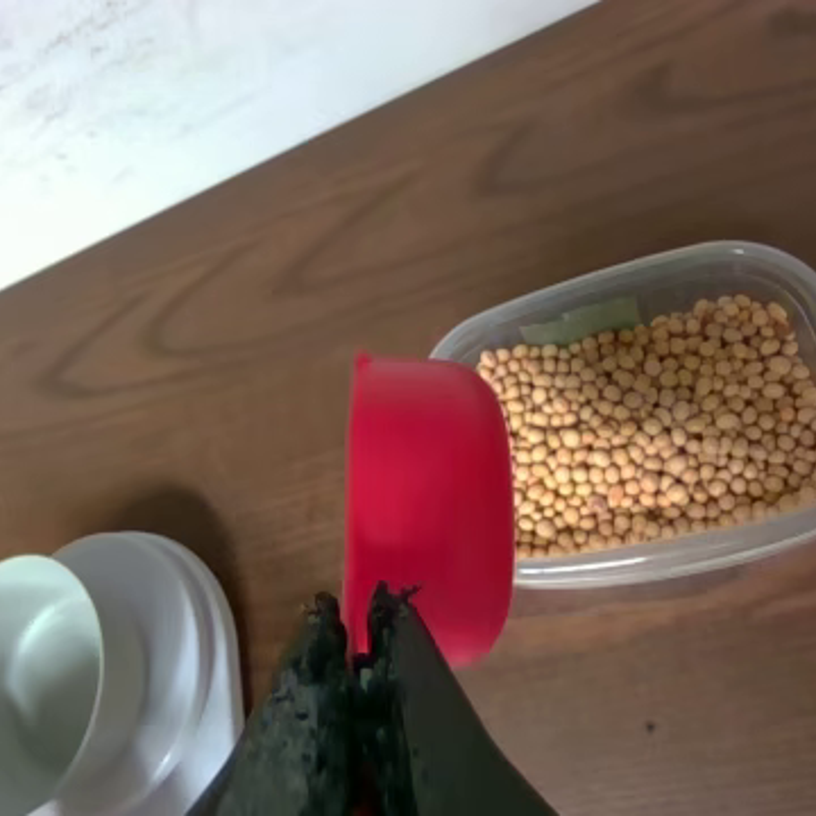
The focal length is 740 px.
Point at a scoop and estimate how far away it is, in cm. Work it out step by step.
Pixel: (431, 502)
Edge pixels: (348, 507), (512, 514)
Size in the image = √((512 − 348)² + (514 − 507)²) = 164 px
Actual size ≈ 2.5 cm
Depth = focal length × actual size ÷ size in the image = 740 × 2.5 ÷ 164 = 11.3 cm
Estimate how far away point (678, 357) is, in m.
0.30
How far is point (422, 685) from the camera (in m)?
0.07
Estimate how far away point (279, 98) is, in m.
0.47
